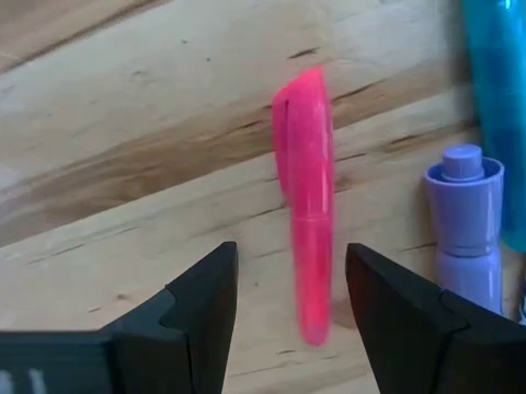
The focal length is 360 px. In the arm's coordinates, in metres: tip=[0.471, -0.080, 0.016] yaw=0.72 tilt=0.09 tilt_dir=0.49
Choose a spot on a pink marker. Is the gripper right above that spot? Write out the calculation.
Pink marker: pixel (308, 197)
Going straight down, the gripper lands at: (298, 262)
Error right in the picture ~ 0.001 m
Error up in the picture ~ 0.024 m
Picture right, in the arm's axes = (cos(yaw), sin(yaw)) = (cos(0.72), sin(0.72)) = (0.752, 0.659)
Picture up, in the arm's axes = (-sin(yaw), cos(yaw)) = (-0.659, 0.752)
Move = error right * picture right + error up * picture up = 0.001 * (0.752, 0.659) + 0.024 * (-0.659, 0.752) = (-0.015, 0.019) m
Goal = tip + move = (0.471, -0.080) + (-0.015, 0.019) = (0.456, -0.061) m
Length of the move = sqrt((-0.015)**2 + 0.019**2) = 0.024 m
Lined up (within 0.02 m)? 0.024 >= 0.02, so no
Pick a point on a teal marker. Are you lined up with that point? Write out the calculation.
Teal marker: pixel (505, 109)
Going straight down, the gripper lands at: (298, 262)
Error right in the picture ~ 0.050 m
Error up in the picture ~ 0.047 m
Picture right, in the arm's axes = (cos(yaw), sin(yaw)) = (cos(0.72), sin(0.72)) = (0.752, 0.659)
Picture up, in the arm's axes = (-sin(yaw), cos(yaw)) = (-0.659, 0.752)
Move = error right * picture right + error up * picture up = 0.050 * (0.752, 0.659) + 0.047 * (-0.659, 0.752) = (0.007, 0.068) m
Goal = tip + move = (0.471, -0.080) + (0.007, 0.068) = (0.478, -0.012) m
Length of the move = sqrt(0.007**2 + 0.068**2) = 0.068 m
Lined up (within 0.02 m)? 0.068 >= 0.02, so no
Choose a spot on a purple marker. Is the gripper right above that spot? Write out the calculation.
Purple marker: pixel (461, 236)
Going straight down, the gripper lands at: (298, 262)
Error right in the picture ~ 0.043 m
Error up in the picture ~ 0.013 m
Picture right, in the arm's axes = (cos(yaw), sin(yaw)) = (cos(0.72), sin(0.72)) = (0.752, 0.659)
Picture up, in the arm's axes = (-sin(yaw), cos(yaw)) = (-0.659, 0.752)
Move = error right * picture right + error up * picture up = 0.043 * (0.752, 0.659) + 0.013 * (-0.659, 0.752) = (0.024, 0.038) m
Goal = tip + move = (0.471, -0.080) + (0.024, 0.038) = (0.495, -0.042) m
Length of the move = sqrt(0.024**2 + 0.038**2) = 0.045 m
Lined up (within 0.02 m)? 0.045 >= 0.02, so no
